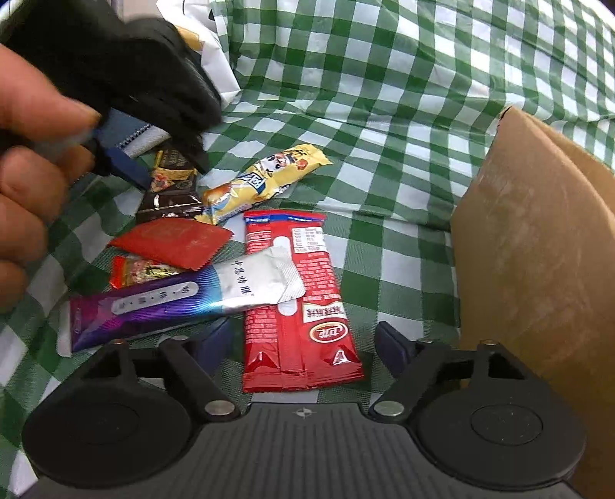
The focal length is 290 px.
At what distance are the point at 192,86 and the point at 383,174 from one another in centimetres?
21.6

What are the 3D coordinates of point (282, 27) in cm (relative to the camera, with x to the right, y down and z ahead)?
(-3.1, -32.9, 31.2)

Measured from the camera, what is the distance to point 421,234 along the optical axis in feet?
0.776

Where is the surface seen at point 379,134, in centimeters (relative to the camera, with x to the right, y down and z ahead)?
(10.0, -16.5, 35.0)

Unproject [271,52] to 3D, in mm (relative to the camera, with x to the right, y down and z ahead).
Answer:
(-47, -302, 342)

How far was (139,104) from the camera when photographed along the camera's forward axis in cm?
11.0

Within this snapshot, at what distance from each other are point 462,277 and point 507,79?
34.4cm

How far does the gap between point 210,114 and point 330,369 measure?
0.152 meters

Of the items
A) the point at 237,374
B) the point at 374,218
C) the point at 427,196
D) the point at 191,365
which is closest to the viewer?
the point at 191,365

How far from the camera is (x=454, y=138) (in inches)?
13.85

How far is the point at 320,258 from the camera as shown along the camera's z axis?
187 mm

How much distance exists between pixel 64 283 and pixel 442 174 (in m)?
0.383

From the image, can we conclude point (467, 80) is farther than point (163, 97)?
Yes

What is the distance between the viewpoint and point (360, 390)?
14.3 centimetres

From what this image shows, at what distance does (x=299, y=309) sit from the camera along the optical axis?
162 mm

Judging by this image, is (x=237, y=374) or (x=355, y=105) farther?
(x=355, y=105)

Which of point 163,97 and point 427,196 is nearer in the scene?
point 163,97

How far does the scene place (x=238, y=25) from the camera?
0.298 metres

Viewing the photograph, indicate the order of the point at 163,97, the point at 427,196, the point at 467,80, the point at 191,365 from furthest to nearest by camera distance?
1. the point at 467,80
2. the point at 427,196
3. the point at 163,97
4. the point at 191,365

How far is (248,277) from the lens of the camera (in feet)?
0.545

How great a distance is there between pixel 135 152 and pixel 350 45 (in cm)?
30.7

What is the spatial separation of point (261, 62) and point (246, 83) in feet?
0.139

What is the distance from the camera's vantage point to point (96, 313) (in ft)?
0.442
